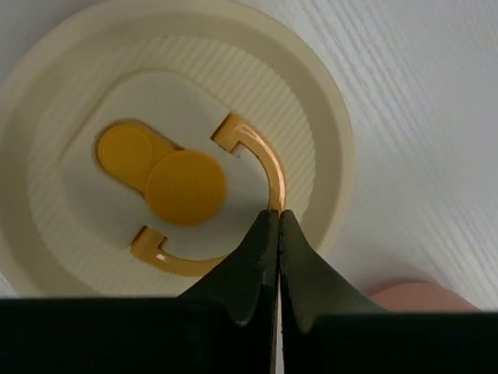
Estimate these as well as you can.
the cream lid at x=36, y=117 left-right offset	65 mm to the left
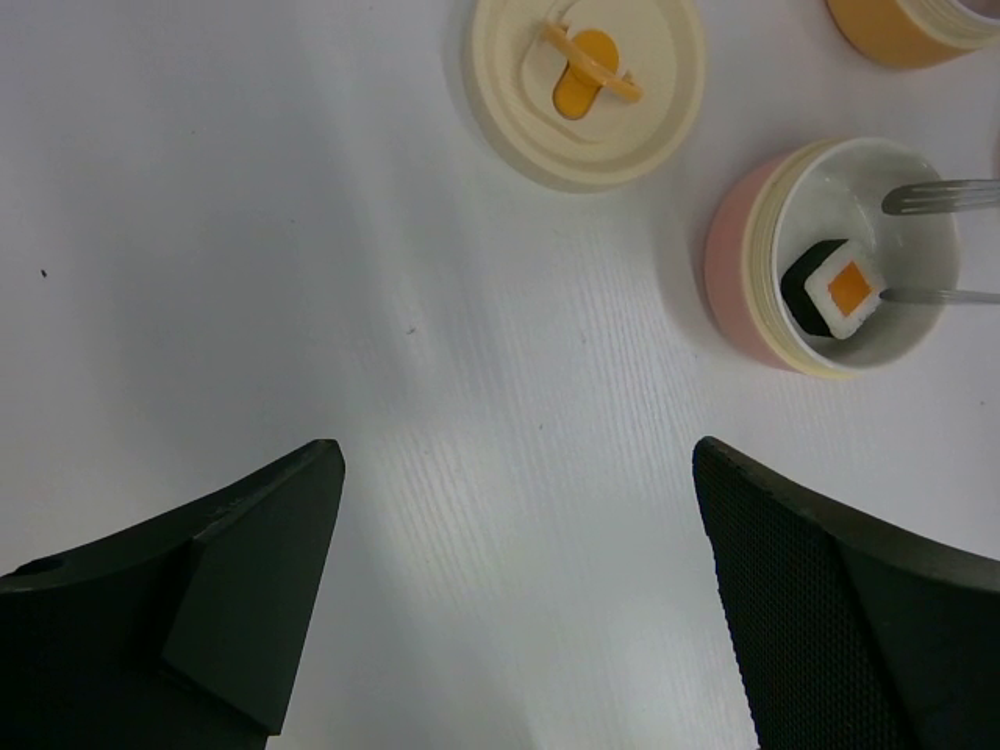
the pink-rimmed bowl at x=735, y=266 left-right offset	105 mm to the right
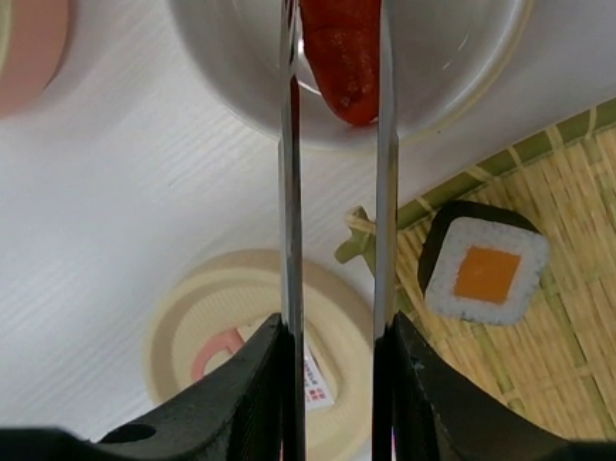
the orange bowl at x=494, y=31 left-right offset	51 mm to the right
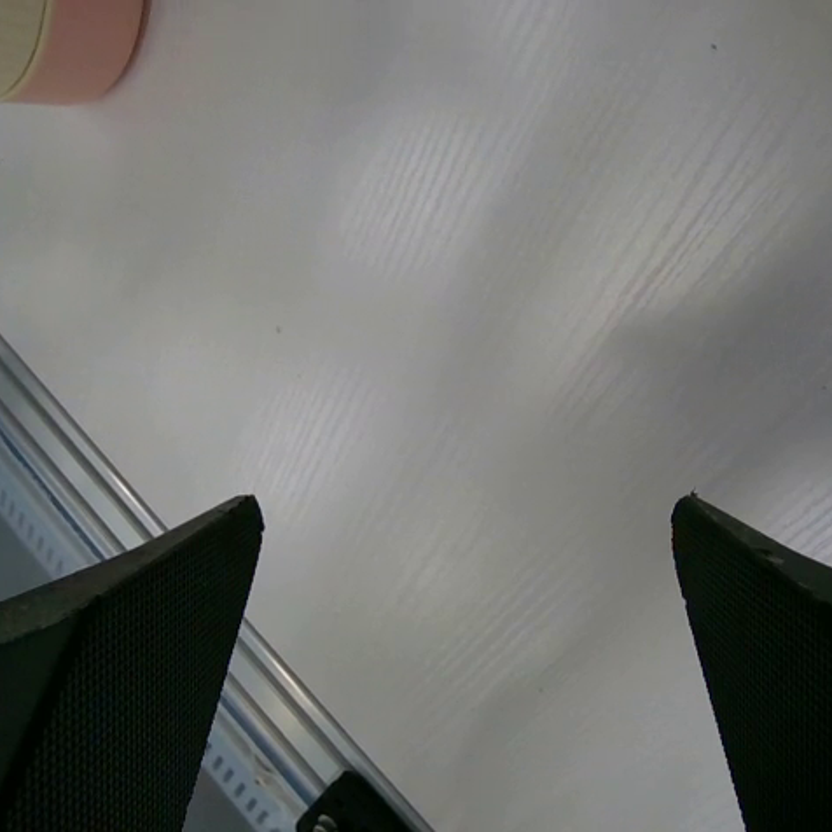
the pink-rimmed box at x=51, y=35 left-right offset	153 mm to the left
